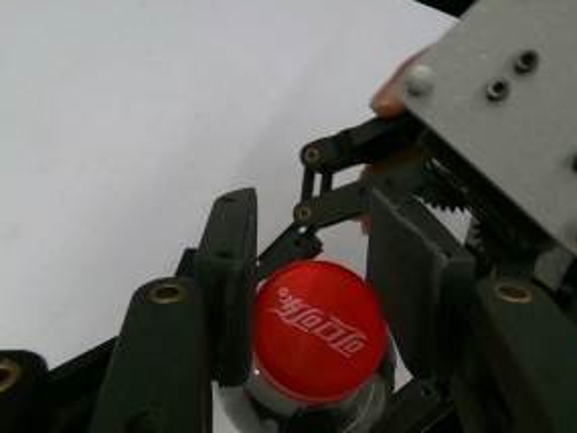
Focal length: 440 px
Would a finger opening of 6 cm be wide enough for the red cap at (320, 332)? yes
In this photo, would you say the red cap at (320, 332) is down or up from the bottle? up
